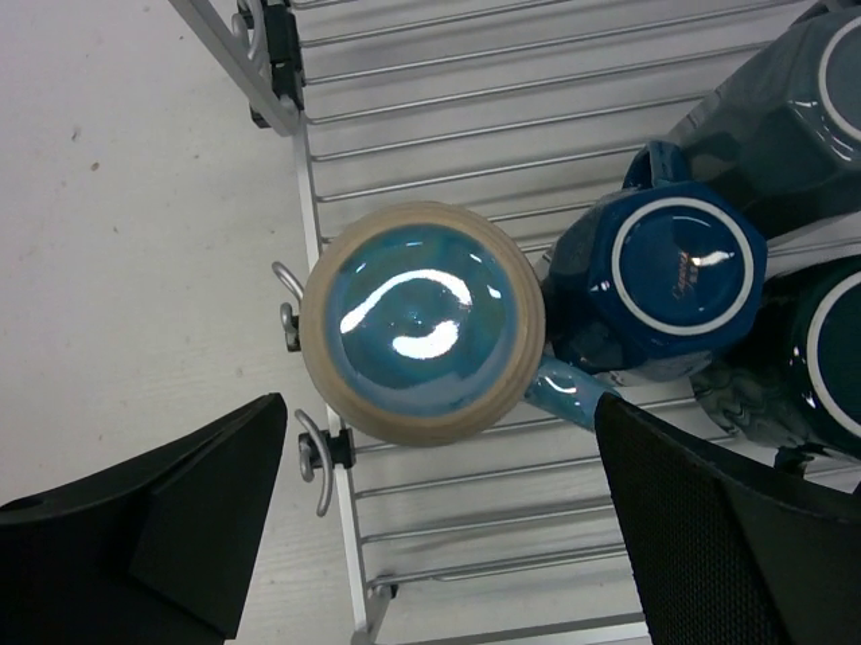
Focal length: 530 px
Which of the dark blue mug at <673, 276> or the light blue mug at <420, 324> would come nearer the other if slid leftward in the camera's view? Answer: the dark blue mug
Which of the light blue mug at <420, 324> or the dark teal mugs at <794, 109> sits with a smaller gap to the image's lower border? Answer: the light blue mug
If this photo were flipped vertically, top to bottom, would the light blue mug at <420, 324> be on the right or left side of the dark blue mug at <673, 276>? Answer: left
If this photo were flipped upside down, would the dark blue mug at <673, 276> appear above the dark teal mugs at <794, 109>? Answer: yes
